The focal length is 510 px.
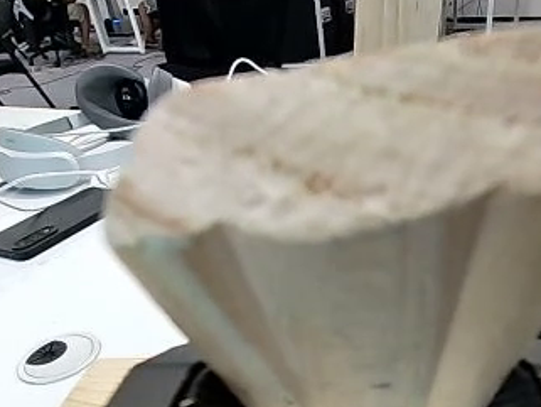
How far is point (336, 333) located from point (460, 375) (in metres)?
0.020

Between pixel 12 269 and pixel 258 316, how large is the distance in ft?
1.902

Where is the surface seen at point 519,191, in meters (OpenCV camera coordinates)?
(0.020, -0.001, 0.041)

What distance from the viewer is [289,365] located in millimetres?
62

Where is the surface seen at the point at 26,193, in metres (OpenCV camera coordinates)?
(-0.320, -0.006, 0.767)

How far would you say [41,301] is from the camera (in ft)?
1.641

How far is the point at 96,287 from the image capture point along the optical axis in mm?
506

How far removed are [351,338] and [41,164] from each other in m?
0.764

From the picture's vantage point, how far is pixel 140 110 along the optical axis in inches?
37.27

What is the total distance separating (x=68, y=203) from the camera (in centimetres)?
69.4

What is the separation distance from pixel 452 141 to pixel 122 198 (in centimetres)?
3.2

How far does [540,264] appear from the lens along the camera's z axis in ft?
0.150

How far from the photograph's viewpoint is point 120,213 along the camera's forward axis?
2.10 inches

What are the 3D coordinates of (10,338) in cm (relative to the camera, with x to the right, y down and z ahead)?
(-21.2, 11.4, 45.1)

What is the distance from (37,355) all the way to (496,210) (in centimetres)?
44.2

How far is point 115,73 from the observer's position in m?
0.957

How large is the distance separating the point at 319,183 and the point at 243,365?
0.031m

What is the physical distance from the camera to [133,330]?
429 millimetres
